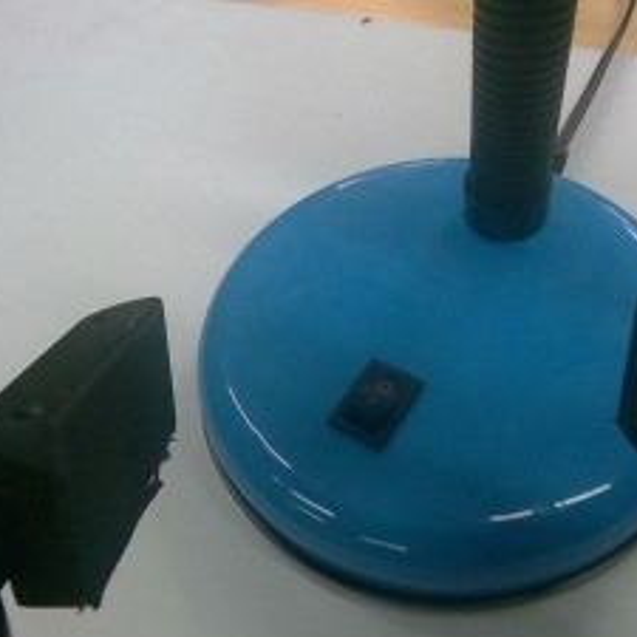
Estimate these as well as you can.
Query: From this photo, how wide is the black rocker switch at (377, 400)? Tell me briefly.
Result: The black rocker switch at (377, 400) is roughly 1.5 centimetres across.
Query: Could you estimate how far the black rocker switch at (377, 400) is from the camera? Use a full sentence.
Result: The picture puts the black rocker switch at (377, 400) at a depth of 15.0 centimetres.
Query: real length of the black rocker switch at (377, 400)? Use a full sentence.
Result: The estimated length of the black rocker switch at (377, 400) is 2.1 centimetres.
